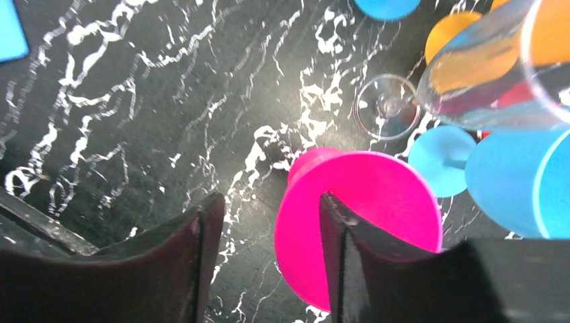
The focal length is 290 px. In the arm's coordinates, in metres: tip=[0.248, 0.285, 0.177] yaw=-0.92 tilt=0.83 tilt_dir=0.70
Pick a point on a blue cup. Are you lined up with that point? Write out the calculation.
Blue cup: at (517, 167)
Going straight down, the gripper lands at: (283, 175)
Error right in the picture ≈ 0.131 m
Error up in the picture ≈ 0.015 m
Picture right, in the arm's axes = (cos(yaw), sin(yaw)) = (cos(-0.92), sin(-0.92)) = (0.606, -0.796)
Picture up, in the arm's axes = (-sin(yaw), cos(yaw)) = (0.796, 0.606)
Move = error right × picture right + error up × picture up = 0.131 × (0.606, -0.796) + 0.015 × (0.796, 0.606) = (0.091, -0.095) m
Target = tip + move = (0.248, 0.285) + (0.091, -0.095) = (0.339, 0.190) m
Distance to move = √(0.091² + (-0.095)²) = 0.132 m
Lined up (within 0.02 m)? 0.132 ≥ 0.02, so no
